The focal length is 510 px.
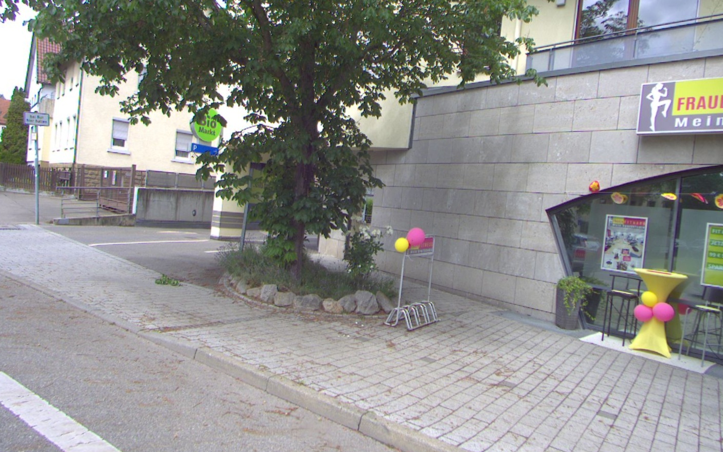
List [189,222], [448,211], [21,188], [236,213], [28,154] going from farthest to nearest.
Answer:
1. [28,154]
2. [21,188]
3. [189,222]
4. [236,213]
5. [448,211]

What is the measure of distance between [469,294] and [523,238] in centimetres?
160

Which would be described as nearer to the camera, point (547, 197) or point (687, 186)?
point (687, 186)

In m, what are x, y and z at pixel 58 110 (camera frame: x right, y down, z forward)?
(-18.77, -6.87, 31.14)

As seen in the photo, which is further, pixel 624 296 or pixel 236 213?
pixel 236 213

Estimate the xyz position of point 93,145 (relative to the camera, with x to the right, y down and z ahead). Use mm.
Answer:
(-13494, -3888, 25427)

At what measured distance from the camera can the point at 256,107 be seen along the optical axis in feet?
27.6

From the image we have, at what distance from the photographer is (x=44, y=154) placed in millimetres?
32530

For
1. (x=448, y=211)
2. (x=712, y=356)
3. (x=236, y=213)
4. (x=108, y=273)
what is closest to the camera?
(x=712, y=356)

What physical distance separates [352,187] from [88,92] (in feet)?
74.8

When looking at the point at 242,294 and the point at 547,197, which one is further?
the point at 547,197

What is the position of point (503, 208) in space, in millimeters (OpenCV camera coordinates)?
(2703, -316, 9715)

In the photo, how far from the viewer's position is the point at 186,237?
52.5 ft

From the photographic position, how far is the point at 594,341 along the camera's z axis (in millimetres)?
7748

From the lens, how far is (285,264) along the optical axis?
8.43 m

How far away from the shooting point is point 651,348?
7.33 m

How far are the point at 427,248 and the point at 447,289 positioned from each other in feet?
10.5

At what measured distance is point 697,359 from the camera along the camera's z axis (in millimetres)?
7390

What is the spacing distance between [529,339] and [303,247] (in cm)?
378

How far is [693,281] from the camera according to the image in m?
7.58

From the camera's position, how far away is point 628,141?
811 centimetres

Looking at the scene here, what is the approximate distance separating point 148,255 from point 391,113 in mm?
6416

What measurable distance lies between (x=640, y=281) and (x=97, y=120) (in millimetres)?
25508
